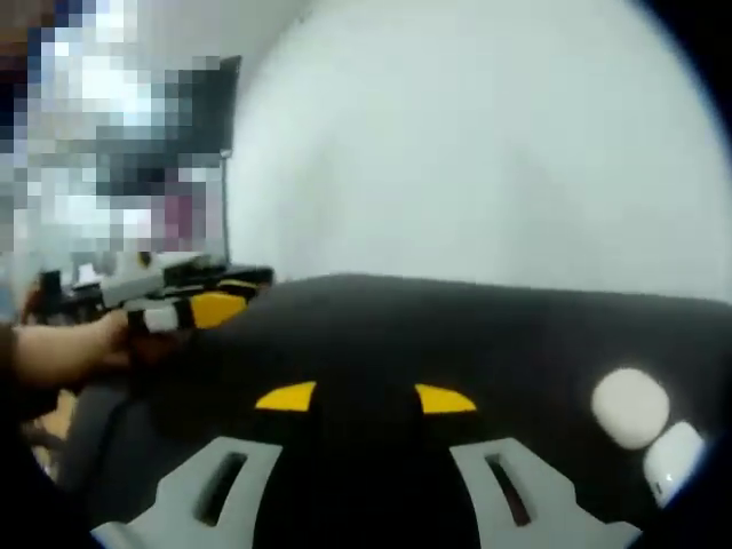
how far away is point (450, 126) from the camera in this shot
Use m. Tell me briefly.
Point (450, 126) appears at a camera distance of 0.471 meters.
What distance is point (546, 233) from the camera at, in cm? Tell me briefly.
The camera sees point (546, 233) at a depth of 37.8 centimeters.
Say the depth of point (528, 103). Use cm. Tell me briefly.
In camera coordinates, point (528, 103) has a depth of 31.7 centimeters.
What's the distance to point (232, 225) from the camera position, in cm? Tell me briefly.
Relative to the camera, point (232, 225) sits at a depth of 179.9 centimeters.
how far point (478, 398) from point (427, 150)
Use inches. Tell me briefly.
Straight-line distance, point (478, 398) to point (427, 150): 22.4 inches.
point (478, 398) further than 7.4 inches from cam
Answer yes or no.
No
